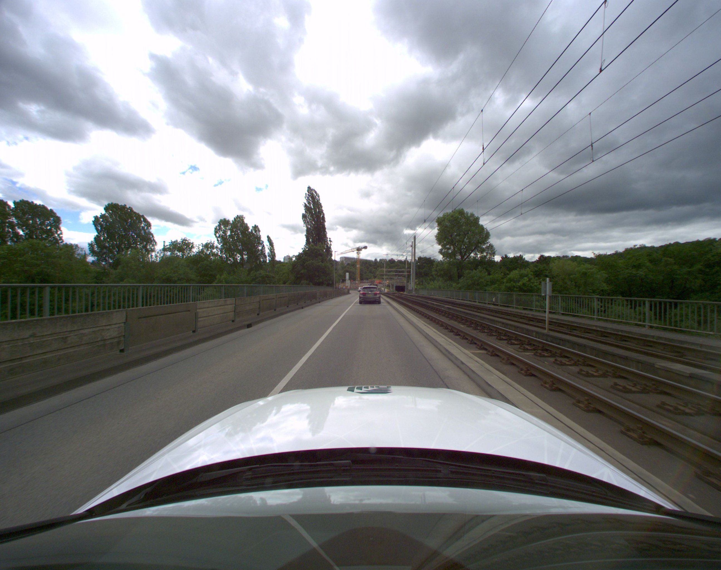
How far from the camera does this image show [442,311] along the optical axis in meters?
15.5

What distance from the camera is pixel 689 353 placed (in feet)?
20.8

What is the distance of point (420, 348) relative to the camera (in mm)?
6433

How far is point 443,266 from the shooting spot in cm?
7792

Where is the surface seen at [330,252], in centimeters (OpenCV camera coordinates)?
(-970, -835, 7450)

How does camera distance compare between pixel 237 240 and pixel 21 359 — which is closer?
pixel 21 359

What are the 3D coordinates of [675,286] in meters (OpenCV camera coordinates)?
(70.44, 0.70, 61.36)

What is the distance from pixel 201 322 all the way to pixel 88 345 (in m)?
3.09

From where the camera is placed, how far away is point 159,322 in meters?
6.05

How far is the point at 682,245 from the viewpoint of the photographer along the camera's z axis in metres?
60.0

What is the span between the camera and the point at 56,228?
7300 centimetres

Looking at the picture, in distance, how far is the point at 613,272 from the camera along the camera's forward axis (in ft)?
209

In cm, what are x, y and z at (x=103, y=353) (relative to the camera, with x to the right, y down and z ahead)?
(-463, 122, 476)

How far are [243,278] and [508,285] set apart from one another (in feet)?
188

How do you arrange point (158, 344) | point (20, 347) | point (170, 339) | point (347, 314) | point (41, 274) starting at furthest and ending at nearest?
1. point (41, 274)
2. point (347, 314)
3. point (170, 339)
4. point (158, 344)
5. point (20, 347)

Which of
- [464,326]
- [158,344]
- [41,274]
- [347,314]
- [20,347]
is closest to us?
[20,347]

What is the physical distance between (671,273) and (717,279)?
261 inches

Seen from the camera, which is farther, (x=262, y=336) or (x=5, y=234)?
(x=5, y=234)

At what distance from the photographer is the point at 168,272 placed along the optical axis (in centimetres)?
5922

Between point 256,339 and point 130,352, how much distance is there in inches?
109

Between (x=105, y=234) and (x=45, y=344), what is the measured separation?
101 metres

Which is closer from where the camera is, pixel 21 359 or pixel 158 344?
pixel 21 359

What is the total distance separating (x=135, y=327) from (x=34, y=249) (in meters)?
85.8
